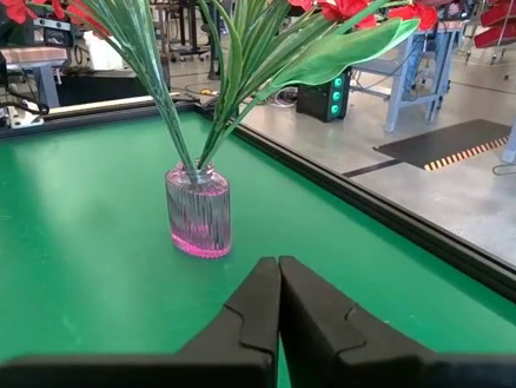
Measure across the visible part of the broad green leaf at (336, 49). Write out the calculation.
Real span ≈ 2.3 cm
Edges: (329, 35), (346, 67)
Span in pixels = √((346 − 329)² + (67 − 35)²) = 36 px
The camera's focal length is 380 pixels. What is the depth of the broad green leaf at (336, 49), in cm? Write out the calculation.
Depth = focal length × real span / span in pixels = 380 × 2.3 / 36 = 24.3 cm
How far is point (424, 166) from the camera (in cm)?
255.0
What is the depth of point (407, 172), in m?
2.485
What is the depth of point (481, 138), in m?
3.001
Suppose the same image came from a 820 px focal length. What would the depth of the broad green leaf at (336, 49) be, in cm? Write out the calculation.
Depth = focal length × real span / span in pixels = 820 × 2.3 / 36 = 52.4 cm
